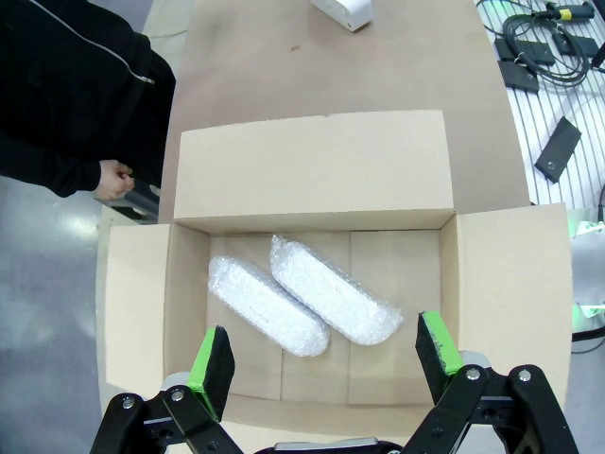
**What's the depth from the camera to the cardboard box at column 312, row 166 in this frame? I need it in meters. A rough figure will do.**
The distance from the camera to the cardboard box at column 312, row 166 is 0.39 meters.

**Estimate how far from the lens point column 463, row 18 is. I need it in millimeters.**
The distance between the lens and point column 463, row 18 is 499 millimeters.

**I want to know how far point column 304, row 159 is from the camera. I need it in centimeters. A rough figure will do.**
Along the camera's viewing axis, point column 304, row 159 is 39 centimeters out.

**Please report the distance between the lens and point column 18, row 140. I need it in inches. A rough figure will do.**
Point column 18, row 140 appears at a camera distance of 18 inches.

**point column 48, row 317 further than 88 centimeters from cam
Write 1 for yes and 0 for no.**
1

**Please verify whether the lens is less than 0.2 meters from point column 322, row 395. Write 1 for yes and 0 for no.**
0

